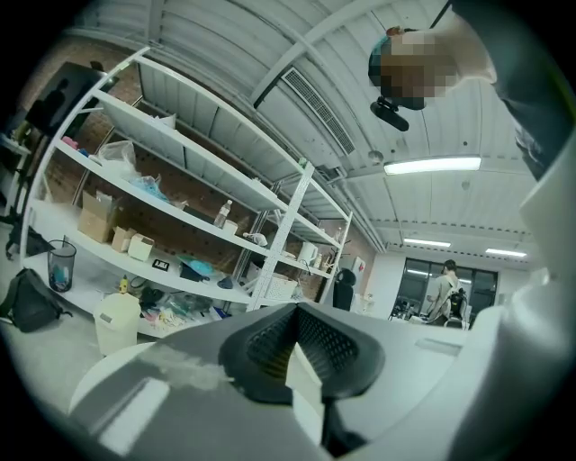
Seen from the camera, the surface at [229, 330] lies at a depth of 6.2 cm.
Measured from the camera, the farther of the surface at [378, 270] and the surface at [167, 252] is the surface at [378, 270].
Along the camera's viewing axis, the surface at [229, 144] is 116.7 cm out.
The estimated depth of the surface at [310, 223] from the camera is 132.7 cm.
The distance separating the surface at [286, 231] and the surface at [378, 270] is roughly 459.6 cm.
